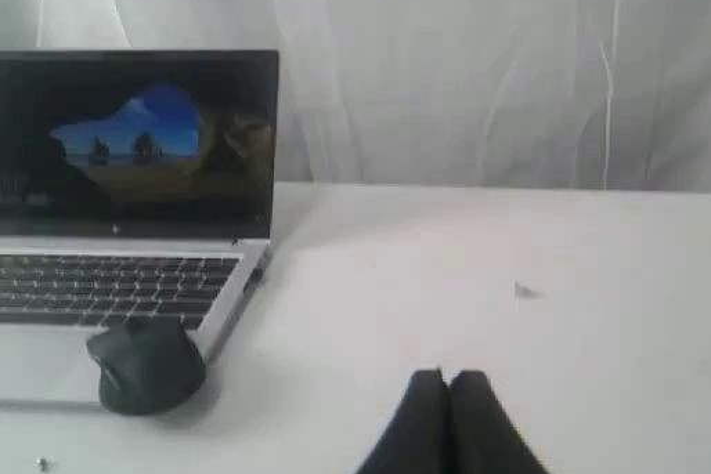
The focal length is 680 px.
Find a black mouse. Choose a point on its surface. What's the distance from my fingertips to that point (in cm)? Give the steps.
Where the fingertips would meet: pixel (449, 418), depth ≈ 12.0 cm
Black mouse: pixel (145, 366), depth ≈ 47.2 cm
Ahead = object depth − fingertip depth = 47.2 − 12.0 = 35.2 cm
Right of the fingertips ≈ -20.4 cm
Down from the fingertips ≈ 5.7 cm
Distance = √(ahead² + right² + down²) = √(35.2² + (-20.4)² + 5.7²) = 41.1 cm
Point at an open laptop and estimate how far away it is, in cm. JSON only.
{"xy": [132, 201], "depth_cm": 67.3}
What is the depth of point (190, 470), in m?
0.448
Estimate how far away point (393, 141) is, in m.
0.858
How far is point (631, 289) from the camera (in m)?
0.596
